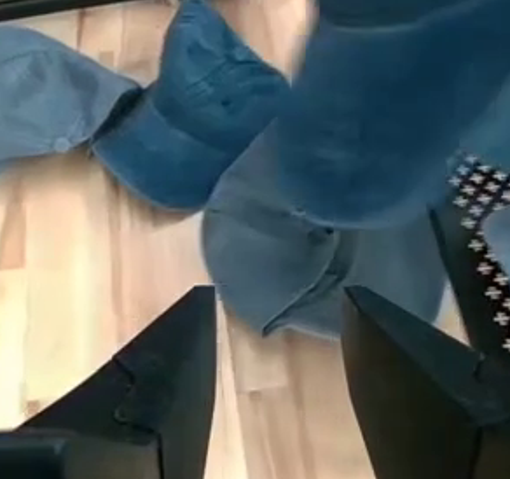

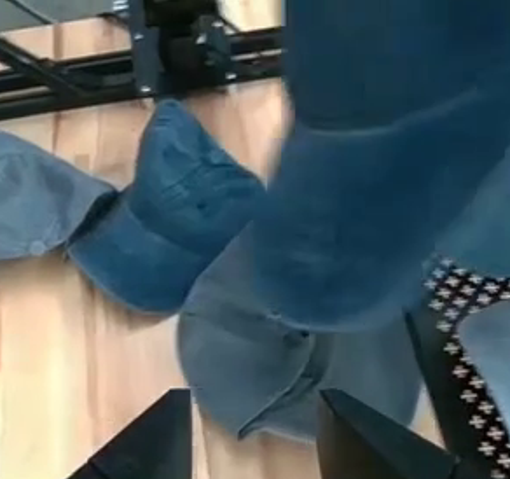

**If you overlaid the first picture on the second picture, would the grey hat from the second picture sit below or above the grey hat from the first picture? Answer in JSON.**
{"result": "below"}

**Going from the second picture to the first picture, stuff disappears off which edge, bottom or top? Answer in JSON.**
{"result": "top"}

